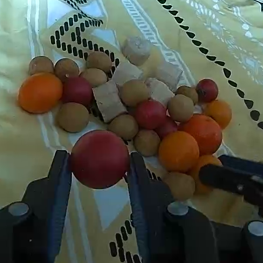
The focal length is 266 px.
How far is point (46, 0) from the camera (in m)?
0.294
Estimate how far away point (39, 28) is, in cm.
28.0
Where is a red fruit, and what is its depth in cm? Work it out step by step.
Position in the image: (100, 157)
Edges: (70, 159), (129, 159)
Span in pixels = 129 - 70 = 59 px
Actual span ≈ 2.5 cm
Depth = focal length · actual span / span in pixels = 266 · 2.5 / 59 = 11.3 cm
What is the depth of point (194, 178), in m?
0.204
